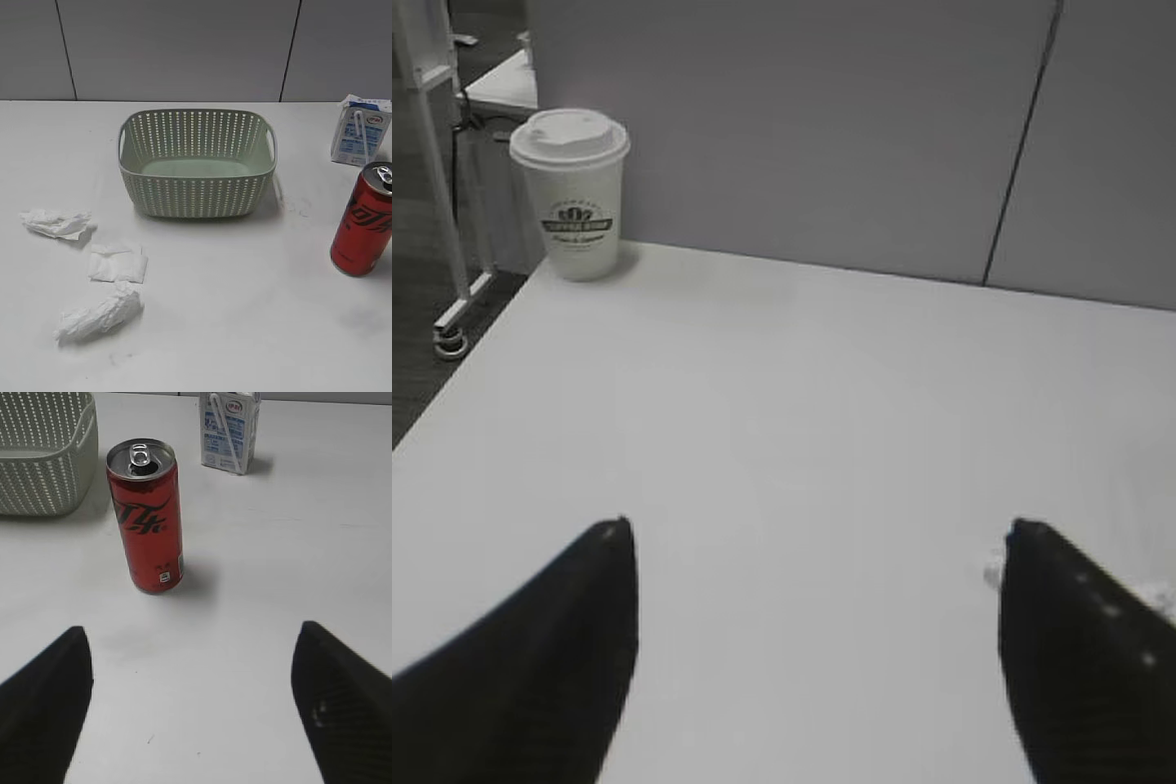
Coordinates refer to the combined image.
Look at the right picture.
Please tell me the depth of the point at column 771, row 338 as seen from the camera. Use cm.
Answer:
~64.2 cm
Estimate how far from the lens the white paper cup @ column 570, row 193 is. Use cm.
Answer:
~61.7 cm
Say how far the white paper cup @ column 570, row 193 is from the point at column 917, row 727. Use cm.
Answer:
~44.7 cm
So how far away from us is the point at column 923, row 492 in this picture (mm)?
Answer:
~527 mm
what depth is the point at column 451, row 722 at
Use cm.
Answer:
~7.1 cm
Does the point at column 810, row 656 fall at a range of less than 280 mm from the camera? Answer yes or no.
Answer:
No
